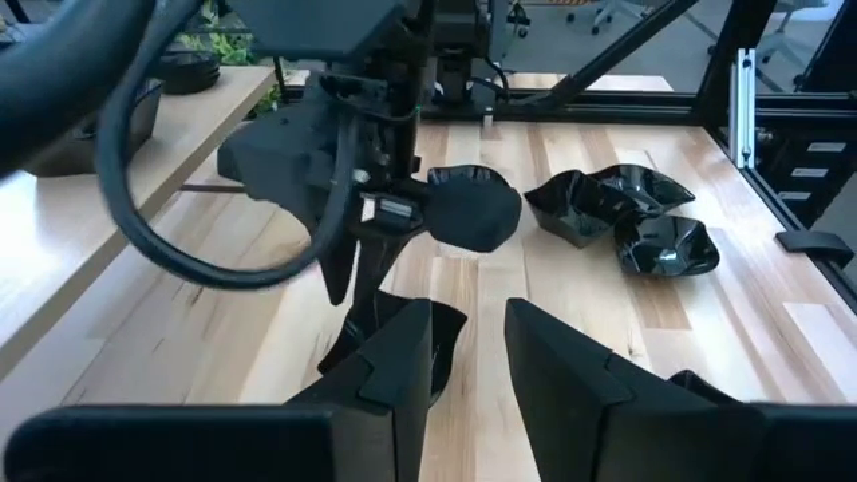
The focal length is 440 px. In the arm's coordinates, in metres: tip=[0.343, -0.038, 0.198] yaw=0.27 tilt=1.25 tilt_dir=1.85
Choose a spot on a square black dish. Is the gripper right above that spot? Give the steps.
Square black dish: pixel (664, 245)
Where the gripper would land: below the image
Gap right in the image ~ 0.194 m
Gap up in the image ~ 0.236 m
Image right, in the arm's axes = (cos(yaw), sin(yaw)) = (cos(0.27), sin(0.27)) = (0.964, 0.267)
Image up, in the arm's axes = (-sin(yaw), cos(yaw)) = (-0.267, 0.964)
Move = gap right * image right + gap up * image up = 0.194 * (0.964, 0.267) + 0.236 * (-0.267, 0.964) = (0.124, 0.279) m
Goal = tip + move = (0.343, -0.038) + (0.124, 0.279) = (0.467, 0.241) m
Length of the move = sqrt(0.124**2 + 0.279**2) = 0.305 m
Lined up (within 0.02 m)? 0.305 >= 0.02, so no
